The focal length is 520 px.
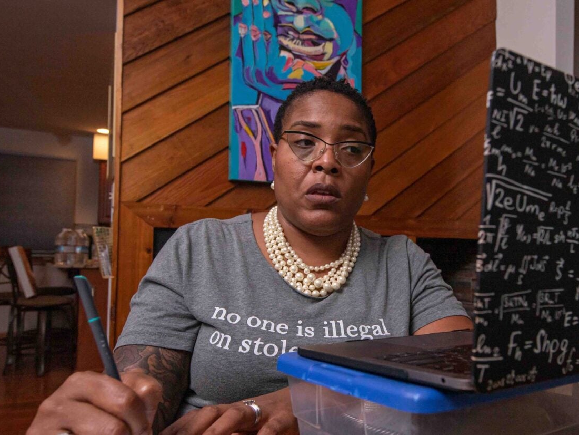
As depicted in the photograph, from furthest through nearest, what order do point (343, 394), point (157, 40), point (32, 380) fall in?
point (32, 380), point (157, 40), point (343, 394)

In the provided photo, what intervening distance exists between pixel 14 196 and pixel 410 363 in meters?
7.32

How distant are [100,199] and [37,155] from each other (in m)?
1.86

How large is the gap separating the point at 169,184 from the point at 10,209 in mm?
5879

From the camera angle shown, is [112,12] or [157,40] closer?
[157,40]

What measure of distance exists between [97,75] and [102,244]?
9.65ft

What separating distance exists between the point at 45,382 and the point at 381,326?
381cm

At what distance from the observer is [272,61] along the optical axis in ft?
6.33

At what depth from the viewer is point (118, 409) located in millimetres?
539

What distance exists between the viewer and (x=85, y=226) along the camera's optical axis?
7147 mm

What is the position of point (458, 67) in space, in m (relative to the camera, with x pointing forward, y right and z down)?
(2.31, 0.76, -0.67)

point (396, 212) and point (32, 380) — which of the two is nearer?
point (396, 212)

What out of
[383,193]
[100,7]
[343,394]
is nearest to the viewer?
[343,394]

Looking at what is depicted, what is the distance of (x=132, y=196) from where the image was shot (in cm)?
174

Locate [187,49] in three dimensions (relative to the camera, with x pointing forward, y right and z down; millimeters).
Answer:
(1836, -348, -578)

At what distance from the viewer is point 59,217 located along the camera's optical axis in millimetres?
7012

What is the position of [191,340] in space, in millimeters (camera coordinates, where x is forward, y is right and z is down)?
(936, -170, 216)

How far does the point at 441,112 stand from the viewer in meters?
2.26

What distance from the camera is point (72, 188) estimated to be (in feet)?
23.2

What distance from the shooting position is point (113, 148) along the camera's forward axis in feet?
5.89

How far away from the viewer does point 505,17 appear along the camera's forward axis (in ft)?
7.73

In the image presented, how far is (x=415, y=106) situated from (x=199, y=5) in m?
0.95

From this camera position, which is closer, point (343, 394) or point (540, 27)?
point (343, 394)
